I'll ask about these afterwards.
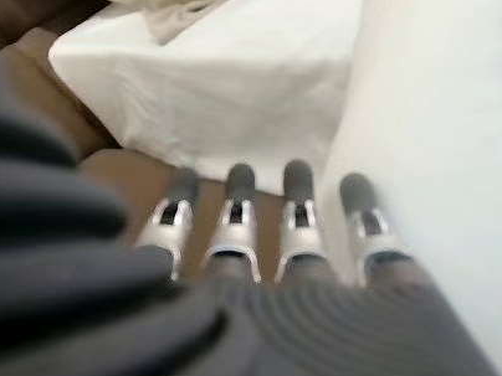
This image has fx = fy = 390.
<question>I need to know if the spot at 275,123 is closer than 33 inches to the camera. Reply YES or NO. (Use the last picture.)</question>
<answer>YES</answer>
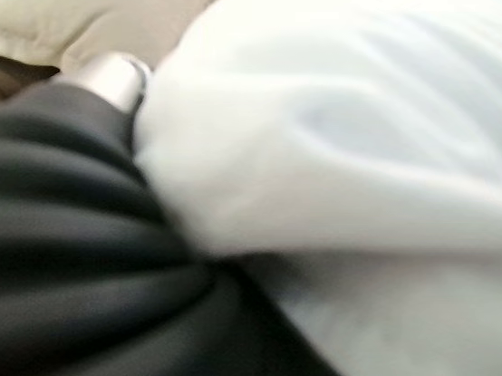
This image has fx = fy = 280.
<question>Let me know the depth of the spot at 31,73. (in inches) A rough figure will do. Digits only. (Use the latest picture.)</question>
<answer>19</answer>
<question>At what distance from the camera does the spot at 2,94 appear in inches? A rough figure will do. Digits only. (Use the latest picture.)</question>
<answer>20</answer>
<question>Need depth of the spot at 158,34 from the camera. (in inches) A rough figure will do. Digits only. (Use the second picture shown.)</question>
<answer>19</answer>
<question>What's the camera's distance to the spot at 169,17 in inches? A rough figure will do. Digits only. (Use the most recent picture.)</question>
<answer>20</answer>
